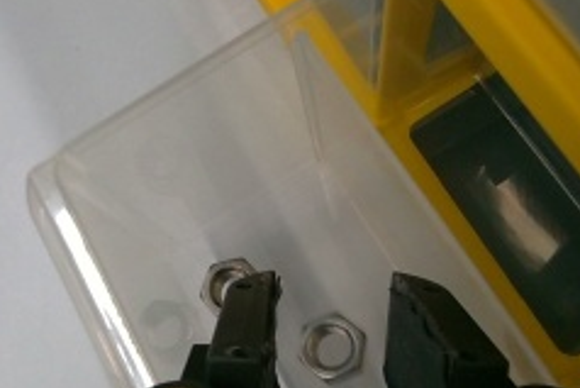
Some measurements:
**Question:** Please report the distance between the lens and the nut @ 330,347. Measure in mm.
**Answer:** Looks like 206 millimeters.

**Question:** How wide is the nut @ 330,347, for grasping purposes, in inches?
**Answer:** roughly 0.9 inches

